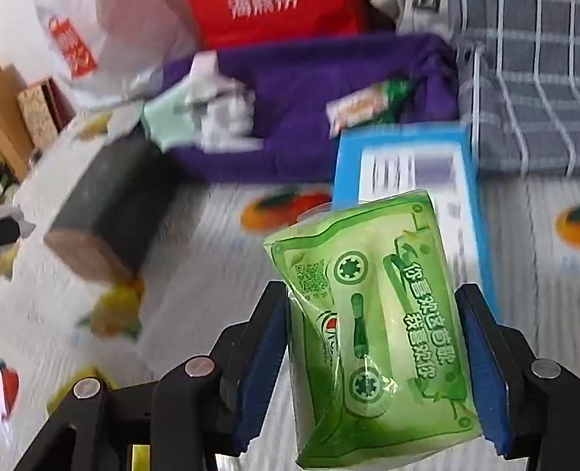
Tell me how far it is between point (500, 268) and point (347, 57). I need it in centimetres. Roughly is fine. around 31 cm
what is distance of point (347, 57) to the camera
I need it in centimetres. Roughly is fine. around 43 cm
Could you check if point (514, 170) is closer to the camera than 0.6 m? yes
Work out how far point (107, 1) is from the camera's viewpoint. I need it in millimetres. around 412 mm
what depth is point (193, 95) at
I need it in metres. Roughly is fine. around 0.38 m
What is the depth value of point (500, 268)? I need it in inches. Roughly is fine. around 9 in
